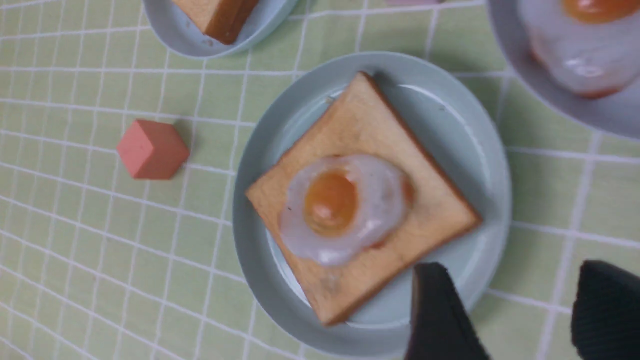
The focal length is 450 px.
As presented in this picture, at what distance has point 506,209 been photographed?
9.09 inches

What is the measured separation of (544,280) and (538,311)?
0.054 ft

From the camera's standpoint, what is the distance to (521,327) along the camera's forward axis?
0.795 ft

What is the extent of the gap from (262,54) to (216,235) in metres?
0.14

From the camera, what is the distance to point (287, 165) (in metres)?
0.30

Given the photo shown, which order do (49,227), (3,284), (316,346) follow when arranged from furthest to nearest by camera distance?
(3,284) > (49,227) > (316,346)

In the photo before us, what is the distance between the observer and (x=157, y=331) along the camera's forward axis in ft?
1.28

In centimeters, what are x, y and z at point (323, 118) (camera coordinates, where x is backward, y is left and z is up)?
(-28.6, 0.4, 4.4)

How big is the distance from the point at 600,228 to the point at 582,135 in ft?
0.15

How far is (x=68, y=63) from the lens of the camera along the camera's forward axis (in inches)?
19.14

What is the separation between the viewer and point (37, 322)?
0.49 meters

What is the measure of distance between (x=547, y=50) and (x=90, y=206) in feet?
1.38

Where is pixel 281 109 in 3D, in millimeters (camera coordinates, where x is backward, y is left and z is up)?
(-311, 33, 54)

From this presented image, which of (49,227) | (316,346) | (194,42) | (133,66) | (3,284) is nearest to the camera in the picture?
(316,346)

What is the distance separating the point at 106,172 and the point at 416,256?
33.0 centimetres

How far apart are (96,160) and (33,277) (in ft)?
0.54

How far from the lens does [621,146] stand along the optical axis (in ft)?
0.71

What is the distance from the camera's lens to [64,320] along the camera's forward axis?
46.5 cm

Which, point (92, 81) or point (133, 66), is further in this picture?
point (92, 81)

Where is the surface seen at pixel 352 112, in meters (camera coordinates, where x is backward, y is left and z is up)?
(-0.274, -0.014, 0.046)

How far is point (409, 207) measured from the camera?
0.828 feet

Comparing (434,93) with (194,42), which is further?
(194,42)
